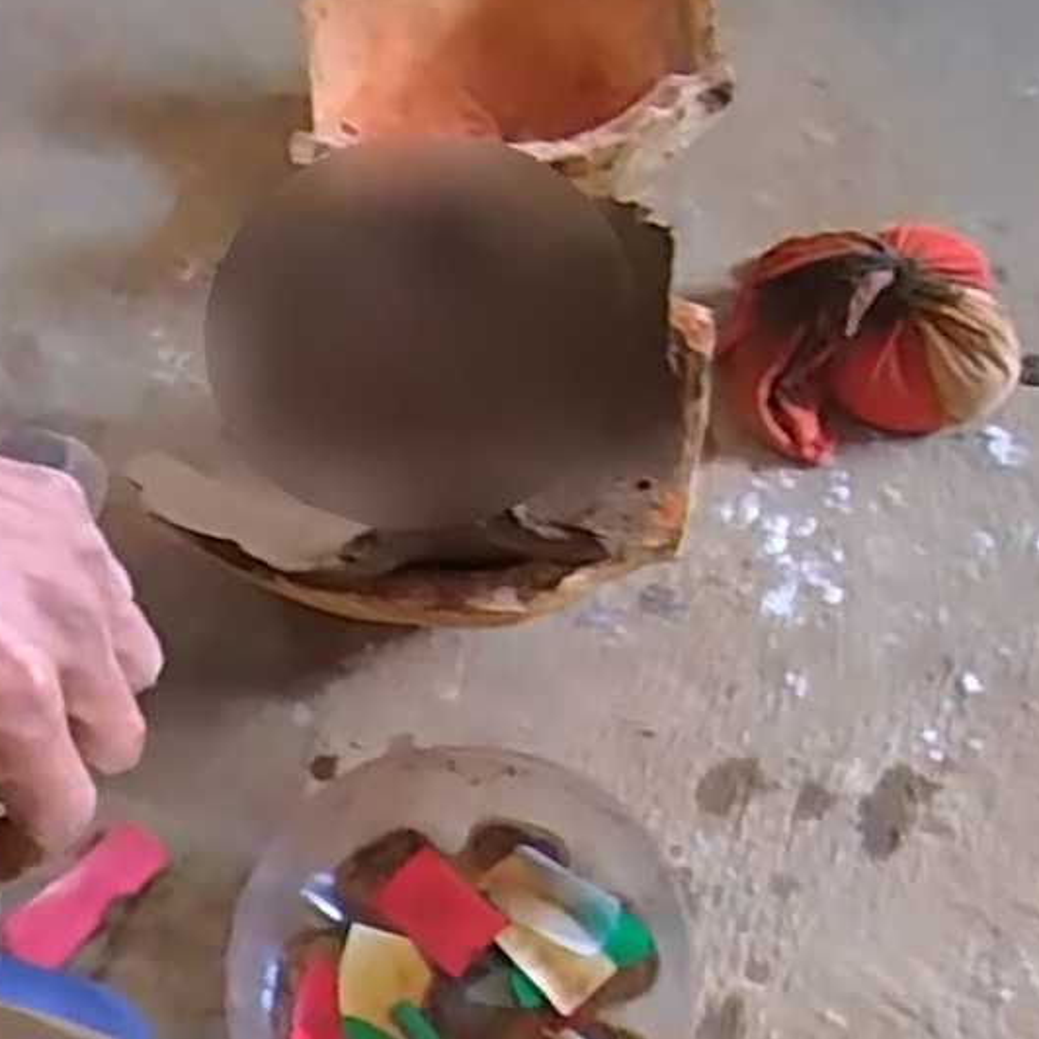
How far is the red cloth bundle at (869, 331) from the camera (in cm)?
101.6
